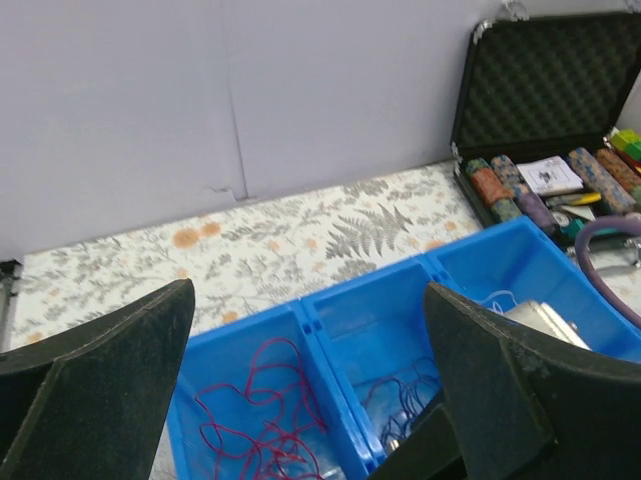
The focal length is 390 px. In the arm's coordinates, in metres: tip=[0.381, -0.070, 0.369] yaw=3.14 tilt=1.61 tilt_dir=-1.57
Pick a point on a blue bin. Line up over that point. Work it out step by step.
Blue bin: pixel (218, 355)
Going straight down, the gripper lands at: (311, 479)
Gap right in the image ≈ -0.097 m
Gap up in the image ≈ 0.098 m
Image right, in the arm's axes = (cos(yaw), sin(yaw)) = (cos(3.14), sin(3.14)) = (-1.000, 0.002)
Image up, in the arm's axes = (-sin(yaw), cos(yaw)) = (-0.002, -1.000)
Move = gap right × image right + gap up × image up = -0.097 × (-1.000, 0.002) + 0.098 × (-0.002, -1.000) = (0.097, -0.098) m
Goal = tip + move = (0.381, -0.070) + (0.097, -0.098) = (0.478, -0.168) m
Length of the move = √(0.097² + (-0.098)²) = 0.138 m
Lined up to begin with (within 0.02 m)? 0.138 ≥ 0.02, so no
